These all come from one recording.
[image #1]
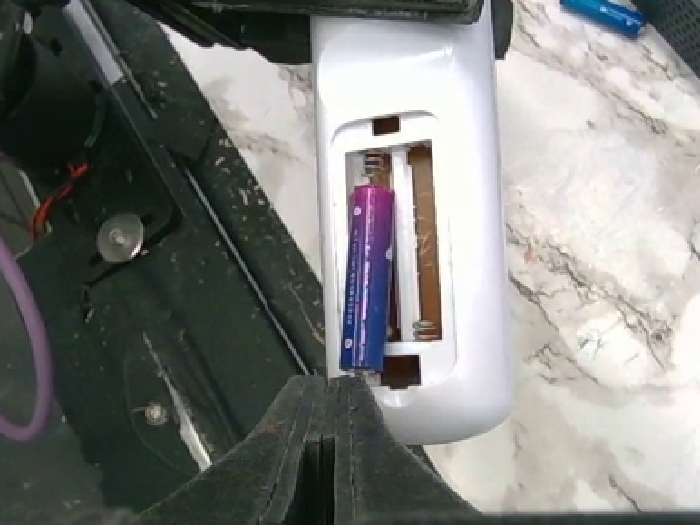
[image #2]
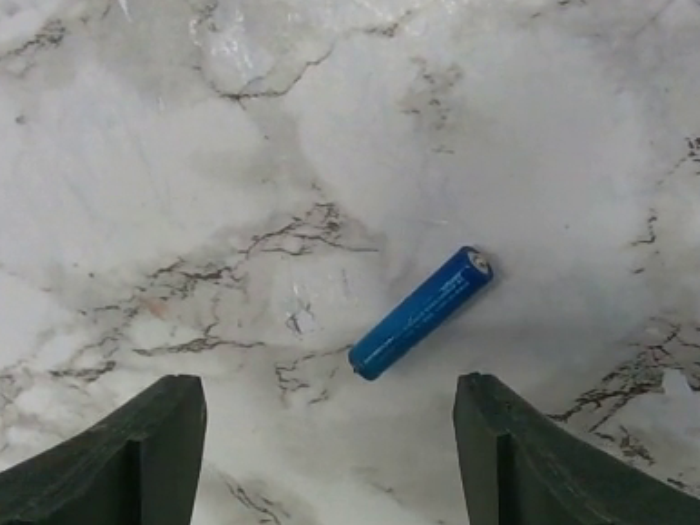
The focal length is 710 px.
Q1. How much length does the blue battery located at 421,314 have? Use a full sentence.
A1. The longest visible dimension of the blue battery located at 421,314 is 2 inches.

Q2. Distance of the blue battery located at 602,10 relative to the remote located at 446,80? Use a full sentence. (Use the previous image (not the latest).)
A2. The real-world distance between the remote located at 446,80 and the blue battery located at 602,10 is approximately 9 inches.

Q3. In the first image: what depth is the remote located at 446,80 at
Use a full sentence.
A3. From where the picture was taken, the remote located at 446,80 is about 6 inches away.

